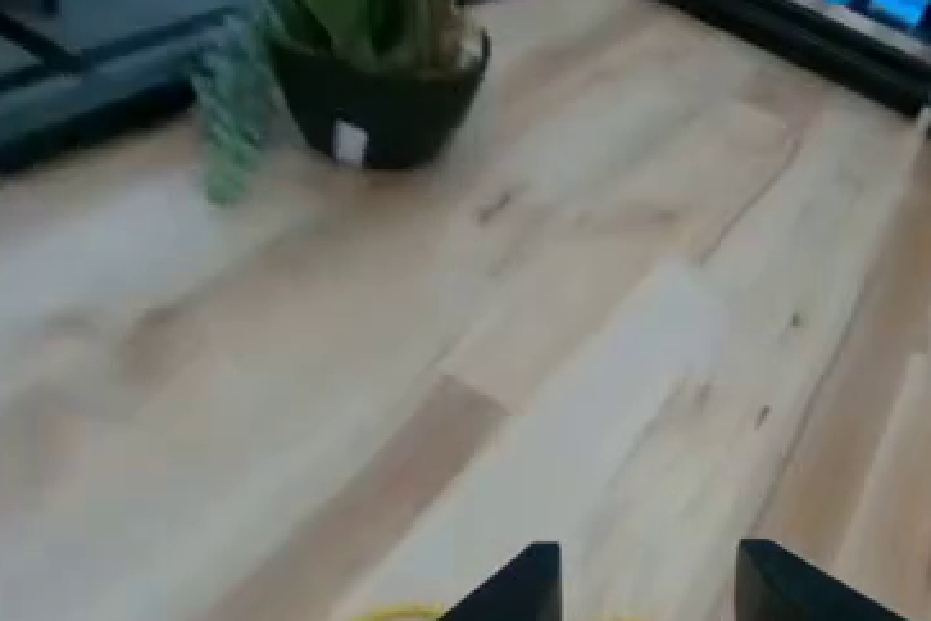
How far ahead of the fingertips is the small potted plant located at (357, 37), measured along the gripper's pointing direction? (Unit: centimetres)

27.6cm

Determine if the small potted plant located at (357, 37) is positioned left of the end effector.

Yes

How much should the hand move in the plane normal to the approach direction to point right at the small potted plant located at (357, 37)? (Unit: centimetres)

Left by 10.3cm and up by 9.3cm

